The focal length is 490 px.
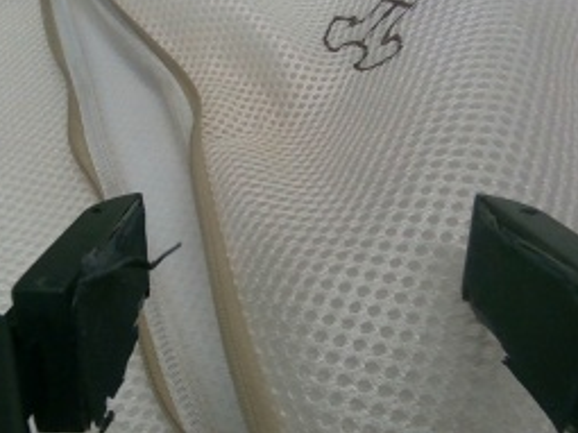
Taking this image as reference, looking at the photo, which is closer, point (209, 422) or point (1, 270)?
point (209, 422)

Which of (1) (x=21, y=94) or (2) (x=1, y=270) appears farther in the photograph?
(1) (x=21, y=94)

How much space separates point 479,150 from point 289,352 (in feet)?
0.246

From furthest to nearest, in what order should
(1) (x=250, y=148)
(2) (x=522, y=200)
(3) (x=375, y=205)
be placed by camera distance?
(1) (x=250, y=148)
(3) (x=375, y=205)
(2) (x=522, y=200)

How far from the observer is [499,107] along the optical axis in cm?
14.3

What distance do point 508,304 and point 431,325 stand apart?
0.067 ft

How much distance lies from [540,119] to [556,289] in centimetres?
8.6

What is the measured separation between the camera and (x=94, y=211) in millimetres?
92

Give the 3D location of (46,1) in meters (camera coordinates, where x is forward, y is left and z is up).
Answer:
(0.222, 0.114, 0.101)

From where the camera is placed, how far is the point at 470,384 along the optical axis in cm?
9.6

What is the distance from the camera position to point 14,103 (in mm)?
194

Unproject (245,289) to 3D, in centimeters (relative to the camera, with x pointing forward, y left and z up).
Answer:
(13.8, 1.2, -2.0)

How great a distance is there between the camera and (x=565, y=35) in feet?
0.543

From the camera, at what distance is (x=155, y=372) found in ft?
0.441

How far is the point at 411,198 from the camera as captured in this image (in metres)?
0.136

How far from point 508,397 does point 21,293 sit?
0.086 metres

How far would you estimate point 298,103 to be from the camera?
178mm

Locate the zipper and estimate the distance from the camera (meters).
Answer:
(209,209), 0.154 meters
